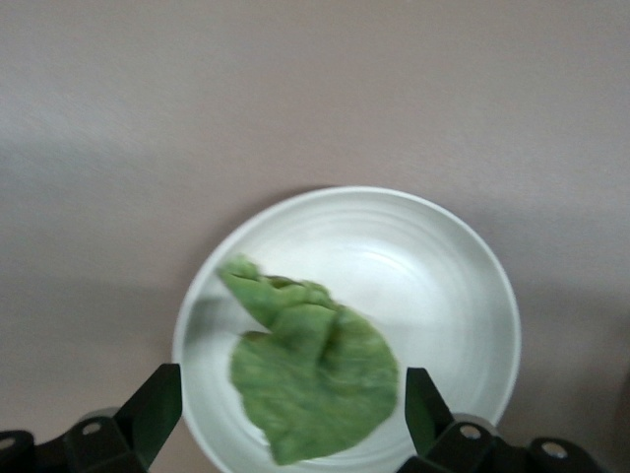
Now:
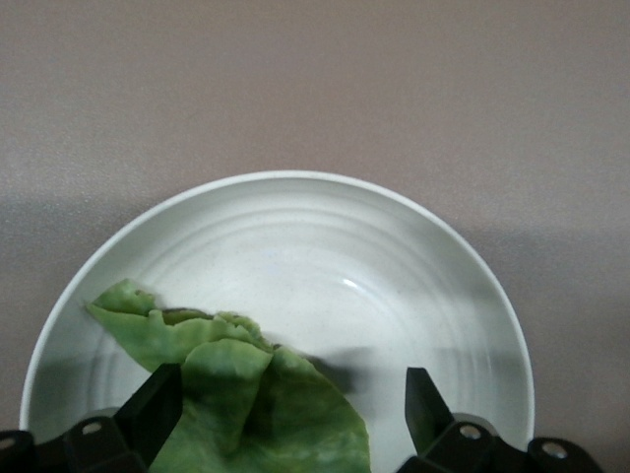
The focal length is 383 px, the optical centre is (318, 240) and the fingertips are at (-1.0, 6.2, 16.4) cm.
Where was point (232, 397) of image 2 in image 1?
[308, 342]
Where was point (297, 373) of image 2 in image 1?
[354, 326]
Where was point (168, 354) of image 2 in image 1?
[269, 307]
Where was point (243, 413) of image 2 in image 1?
[315, 351]
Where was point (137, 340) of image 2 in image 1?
[250, 296]
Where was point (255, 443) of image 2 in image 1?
[323, 372]
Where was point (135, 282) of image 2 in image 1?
[247, 256]
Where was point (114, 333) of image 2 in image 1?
[235, 291]
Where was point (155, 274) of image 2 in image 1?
[259, 250]
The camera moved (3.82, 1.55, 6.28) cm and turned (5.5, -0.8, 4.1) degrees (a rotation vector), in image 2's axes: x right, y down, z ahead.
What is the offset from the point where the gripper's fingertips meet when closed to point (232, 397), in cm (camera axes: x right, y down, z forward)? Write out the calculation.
In image 1: (308, 342)
Lens distortion: small
Without the rotation = (308, 342) rotated by (-5.5, 0.8, -4.1) degrees = (322, 383)
Disparity in x = 322 - 232 = 90 px
Pixels from centre = 322 - 318 = 4 px
Depth = (focal length · move right - pixels from centre · move ahead) / disparity = (383 · 3.82 - 4 · 6.28) / 90 = (1463.06 - 25.12) / 90 = 1437.94 / 90 = 16.0 cm
Right of the camera = (x - centre x) · depth / focal length = (232 - 318) · 16.0 / 383 = -3.6 cm
Down from the camera = (y - centre y) · depth / focal length = (397 - 240) · 16.0 / 383 = 6.6 cm
Offset = (right, down, depth) - fingertips = (-3.6, 6.6, 16.0) - (-1.0, 6.2, 16.4) = (-2.6, 0.4, -0.4) cm
Would closing now pinch that exact spot? maybe
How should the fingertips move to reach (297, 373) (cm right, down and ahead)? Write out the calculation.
In image 1: (354, 326)
Lens distortion: small
Without the rotation = (354, 326) rotated by (-5.5, 0.8, -4.1) degrees = (368, 363)
Disparity in x = 368 - 297 = 71 px
Pixels from centre = 368 - 318 = 50 px
Depth = (focal length · move right - pixels from centre · move ahead) / disparity = (383 · 3.82 - 50 · 6.28) / 71 = (1463.06 - 314) / 71 = 1149.06 / 71 = 16.2 cm
Right of the camera = (x - centre x) · depth / focal length = (297 - 318) · 16.2 / 383 = -0.9 cm
Down from the camera = (y - centre y) · depth / focal length = (373 - 240) · 16.2 / 383 = 5.6 cm
Offset = (right, down, depth) - fingertips = (-0.9, 5.6, 16.2) - (-1.0, 6.2, 16.4) = (0.1, -0.6, -0.2) cm
Would closing now pinch that exact spot? yes
